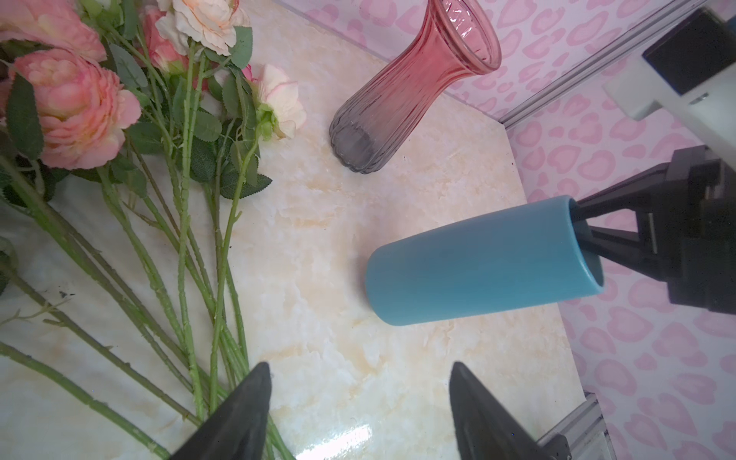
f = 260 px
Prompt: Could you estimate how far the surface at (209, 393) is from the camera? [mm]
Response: 215

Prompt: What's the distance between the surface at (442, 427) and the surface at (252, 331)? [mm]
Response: 293

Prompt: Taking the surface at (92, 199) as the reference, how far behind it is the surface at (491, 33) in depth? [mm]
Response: 48

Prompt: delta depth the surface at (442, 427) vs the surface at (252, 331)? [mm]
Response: 93

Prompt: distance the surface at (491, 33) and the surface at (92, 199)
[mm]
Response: 419

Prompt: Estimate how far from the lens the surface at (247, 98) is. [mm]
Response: 289

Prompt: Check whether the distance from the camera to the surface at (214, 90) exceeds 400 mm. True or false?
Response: false

